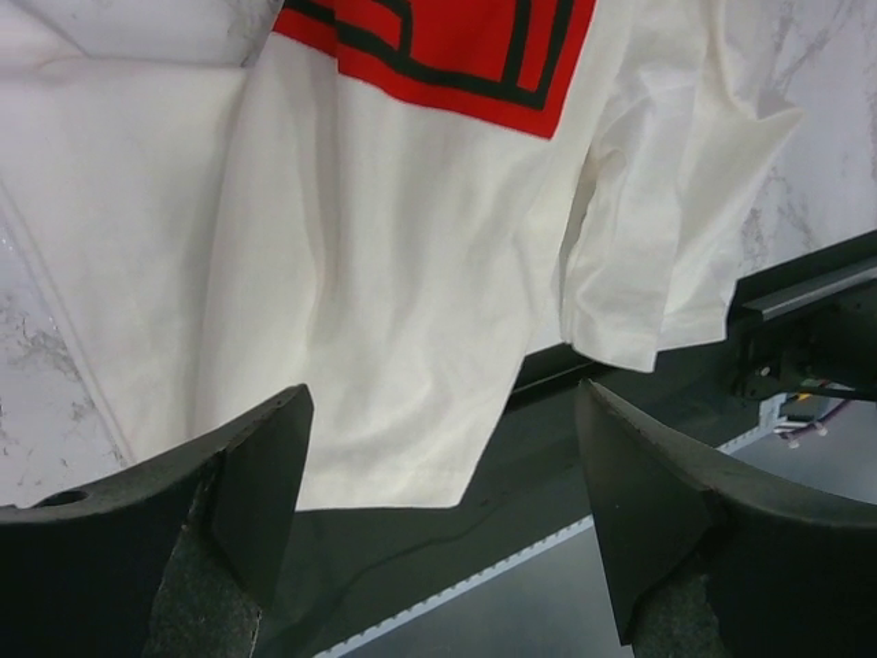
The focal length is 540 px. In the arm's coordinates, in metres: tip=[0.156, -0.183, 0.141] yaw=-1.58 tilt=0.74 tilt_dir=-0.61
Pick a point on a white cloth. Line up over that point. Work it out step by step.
White cloth: pixel (236, 239)
Spot straight below the gripper: (318, 300)
Offset right in the image ≈ -0.035 m
Offset up in the image ≈ 0.033 m
Image right, in the arm's axes = (cos(yaw), sin(yaw)) = (cos(-1.58), sin(-1.58)) = (-0.009, -1.000)
Image up, in the arm's axes = (-sin(yaw), cos(yaw)) = (1.000, -0.009)
Move = offset right · image right + offset up · image up = -0.035 · (-0.009, -1.000) + 0.033 · (1.000, -0.009) = (0.033, 0.035) m
Goal = tip + move = (0.156, -0.183) + (0.033, 0.035) = (0.189, -0.148) m
Length of the move = √(0.033² + 0.035²) = 0.048 m
Lined up to begin with (within 0.02 m)? 0.048 ≥ 0.02, so no
